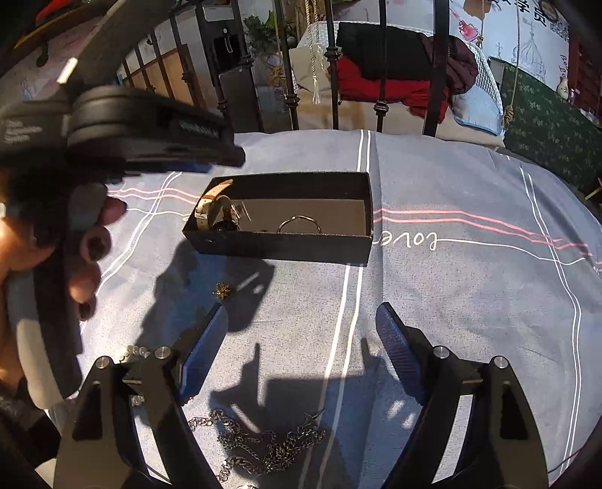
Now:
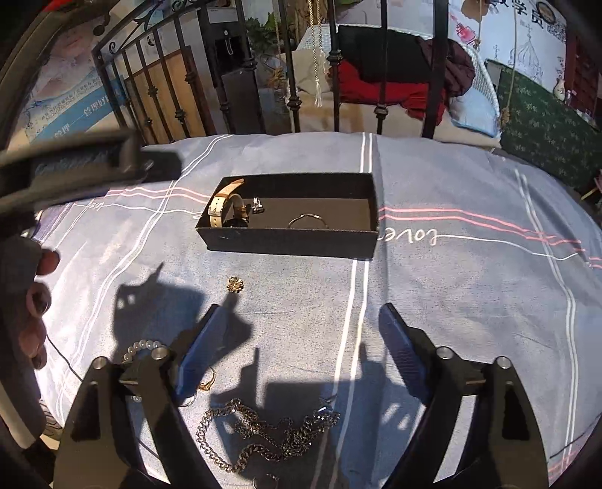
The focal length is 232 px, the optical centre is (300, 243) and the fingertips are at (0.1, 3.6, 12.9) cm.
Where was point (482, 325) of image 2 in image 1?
[484, 338]
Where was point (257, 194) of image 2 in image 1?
[248, 195]
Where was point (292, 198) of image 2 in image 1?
[284, 199]
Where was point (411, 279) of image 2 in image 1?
[407, 287]
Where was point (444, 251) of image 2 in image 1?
[444, 256]
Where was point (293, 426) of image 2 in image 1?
[276, 440]
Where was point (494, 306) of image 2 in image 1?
[497, 316]
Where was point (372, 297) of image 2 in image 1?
[365, 306]
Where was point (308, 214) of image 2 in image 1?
[300, 216]
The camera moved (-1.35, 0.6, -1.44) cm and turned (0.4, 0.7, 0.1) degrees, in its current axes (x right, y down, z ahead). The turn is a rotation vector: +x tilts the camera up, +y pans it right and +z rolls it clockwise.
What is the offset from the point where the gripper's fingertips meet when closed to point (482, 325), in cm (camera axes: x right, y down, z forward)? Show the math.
Match in image 1: (484, 338)
Lens distortion: too large to triangulate
Estimated depth ≈ 16.1 cm
Right of the camera ≈ 17.6 cm
Down from the camera ≈ 7.9 cm
Offset = (right, down, depth) - fingertips = (17.6, 7.9, 16.1) - (0.1, 3.6, 12.9) = (17.5, 4.3, 3.2) cm
If I closed now, would that point be between the fingertips? no
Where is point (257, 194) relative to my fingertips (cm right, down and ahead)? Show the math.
Match in image 1: (248, 195)
Lens distortion: too large to triangulate
Estimated depth ≈ 31.7 cm
Right of the camera = (x - centre x) · depth / focal length = (257 - 300) · 31.7 / 232 = -5.9 cm
Down from the camera = (y - centre y) · depth / focal length = (194 - 243) · 31.7 / 232 = -6.7 cm
Offset = (right, down, depth) - fingertips = (-5.9, -6.7, 31.7) - (0.1, 3.6, 12.9) = (-6.0, -10.3, 18.8) cm
If I closed now, would that point be between the fingertips? no
